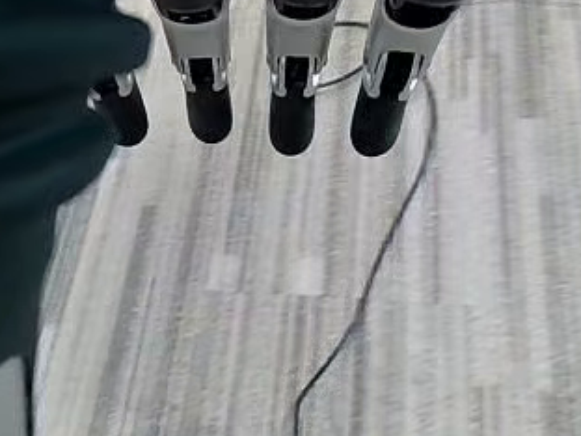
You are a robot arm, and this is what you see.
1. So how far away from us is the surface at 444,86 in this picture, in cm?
About 73.2 centimeters from the camera.
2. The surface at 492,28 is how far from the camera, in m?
0.756 meters, roughly.
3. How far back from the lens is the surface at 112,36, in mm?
The surface at 112,36 sits about 66 millimeters away.
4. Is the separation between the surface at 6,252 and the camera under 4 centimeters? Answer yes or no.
No.
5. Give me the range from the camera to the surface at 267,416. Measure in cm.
Its depth is about 60.4 centimeters.
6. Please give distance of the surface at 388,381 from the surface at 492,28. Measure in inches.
About 17.9 inches.
